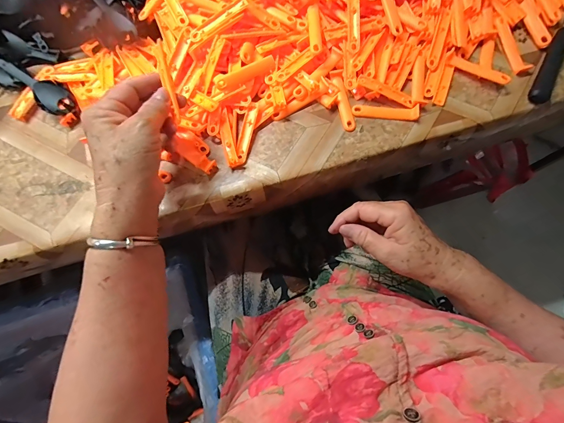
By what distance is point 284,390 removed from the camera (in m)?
0.231

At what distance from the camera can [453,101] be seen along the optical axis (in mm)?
374

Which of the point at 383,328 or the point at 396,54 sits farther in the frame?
the point at 396,54

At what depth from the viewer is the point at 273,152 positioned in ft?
1.198

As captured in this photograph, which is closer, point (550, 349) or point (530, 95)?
point (550, 349)

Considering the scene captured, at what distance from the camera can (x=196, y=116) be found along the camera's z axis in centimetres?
36.9

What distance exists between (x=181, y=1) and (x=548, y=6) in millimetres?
481

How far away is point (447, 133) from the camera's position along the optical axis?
362 millimetres

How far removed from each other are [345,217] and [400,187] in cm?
94.0

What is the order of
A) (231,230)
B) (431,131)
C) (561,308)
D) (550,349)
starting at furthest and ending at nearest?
(561,308) > (231,230) > (431,131) > (550,349)

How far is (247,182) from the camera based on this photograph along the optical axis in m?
0.354

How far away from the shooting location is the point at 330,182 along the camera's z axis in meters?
0.383

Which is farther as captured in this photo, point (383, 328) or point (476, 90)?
point (476, 90)

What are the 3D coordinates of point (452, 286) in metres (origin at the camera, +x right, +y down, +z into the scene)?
(0.173, 0.077, 0.302)

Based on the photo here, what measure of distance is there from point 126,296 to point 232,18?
32.0 cm

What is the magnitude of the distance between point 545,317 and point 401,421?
0.205 meters

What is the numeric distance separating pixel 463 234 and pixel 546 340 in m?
0.913

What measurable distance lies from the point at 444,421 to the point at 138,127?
12.59 inches

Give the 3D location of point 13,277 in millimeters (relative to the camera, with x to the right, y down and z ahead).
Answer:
(-329, 81, 383)

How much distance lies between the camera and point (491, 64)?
15.17 inches

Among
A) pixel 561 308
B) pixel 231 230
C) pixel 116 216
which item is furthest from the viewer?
pixel 561 308

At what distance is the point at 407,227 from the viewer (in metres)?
0.303

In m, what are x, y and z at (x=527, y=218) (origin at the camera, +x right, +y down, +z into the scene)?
(0.930, 0.025, 1.130)
